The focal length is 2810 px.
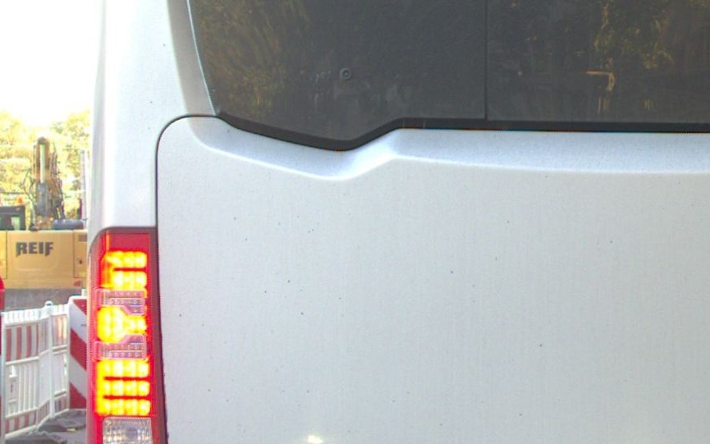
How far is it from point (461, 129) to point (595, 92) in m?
0.31

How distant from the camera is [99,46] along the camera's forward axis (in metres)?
6.32

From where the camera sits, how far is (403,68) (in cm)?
627

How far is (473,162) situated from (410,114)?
0.19 m

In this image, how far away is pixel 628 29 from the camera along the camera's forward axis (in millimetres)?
6277

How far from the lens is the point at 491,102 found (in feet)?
20.5

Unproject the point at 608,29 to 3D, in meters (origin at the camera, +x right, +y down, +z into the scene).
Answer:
(0.57, -0.43, 6.30)

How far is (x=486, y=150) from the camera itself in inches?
248

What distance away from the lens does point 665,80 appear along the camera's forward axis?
20.5 feet

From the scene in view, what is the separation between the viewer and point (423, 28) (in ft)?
20.6

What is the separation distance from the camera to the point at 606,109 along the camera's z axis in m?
6.22

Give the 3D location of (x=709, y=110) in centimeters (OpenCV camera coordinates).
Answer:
(79, -25, 624)

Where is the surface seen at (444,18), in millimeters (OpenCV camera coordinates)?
(201, -452, 6292)

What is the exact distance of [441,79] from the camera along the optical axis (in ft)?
20.6

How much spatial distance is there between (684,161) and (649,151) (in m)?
0.09
